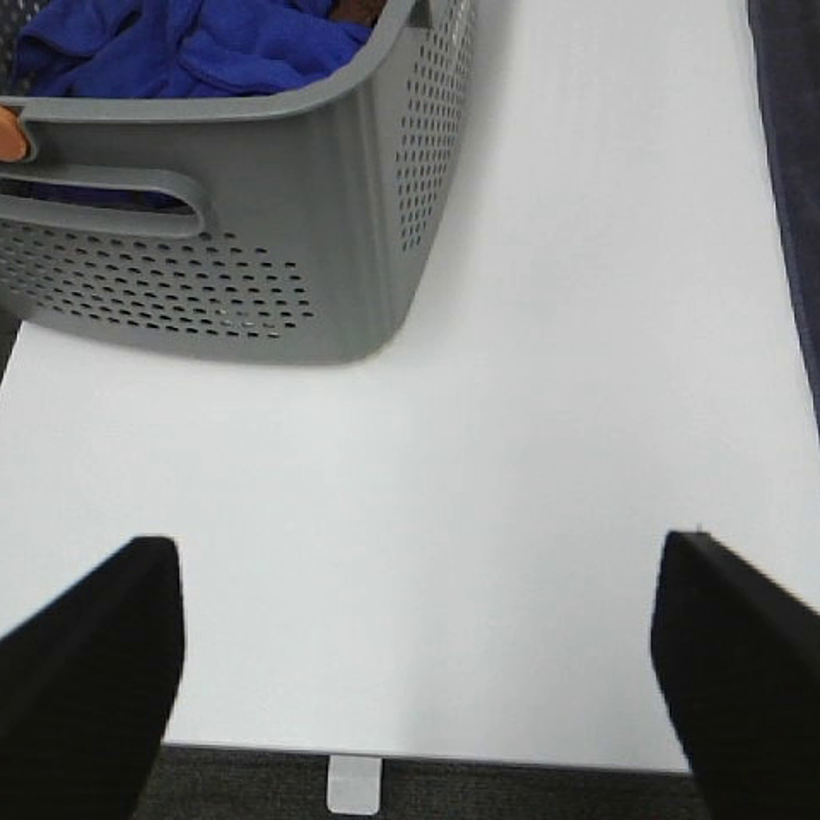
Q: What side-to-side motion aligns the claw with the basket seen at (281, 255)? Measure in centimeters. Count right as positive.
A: -5.3
